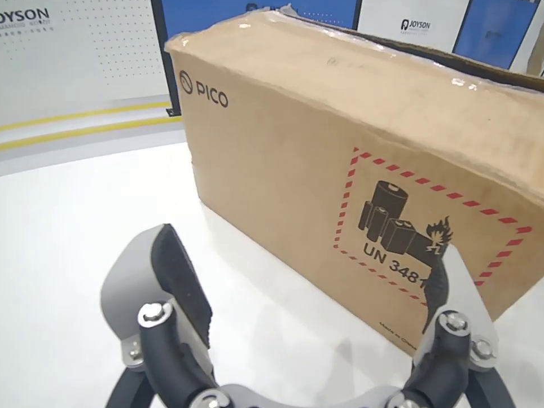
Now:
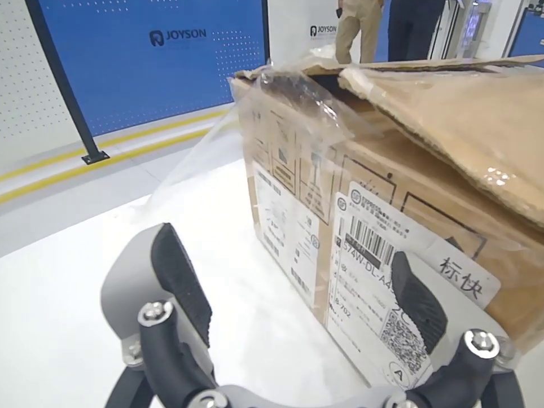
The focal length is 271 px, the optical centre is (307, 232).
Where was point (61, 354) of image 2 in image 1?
[107, 231]
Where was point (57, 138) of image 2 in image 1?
[149, 88]
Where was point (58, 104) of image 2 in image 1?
[155, 58]
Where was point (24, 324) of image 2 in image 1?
[88, 206]
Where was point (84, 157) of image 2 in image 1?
[168, 110]
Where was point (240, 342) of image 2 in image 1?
[231, 258]
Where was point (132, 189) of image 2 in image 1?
hidden
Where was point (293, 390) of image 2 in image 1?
[257, 300]
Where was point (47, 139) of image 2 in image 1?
[140, 87]
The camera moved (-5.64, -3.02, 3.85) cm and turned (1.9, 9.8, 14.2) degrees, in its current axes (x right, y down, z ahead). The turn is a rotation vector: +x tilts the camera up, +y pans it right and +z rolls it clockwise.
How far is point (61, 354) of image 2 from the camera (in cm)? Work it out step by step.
In image 1: (107, 231)
Lens distortion: too large to triangulate
Depth by eye: about 19.9 cm
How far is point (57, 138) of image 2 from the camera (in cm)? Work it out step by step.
In image 1: (149, 88)
Lens distortion: too large to triangulate
Depth by eye: about 150.0 cm
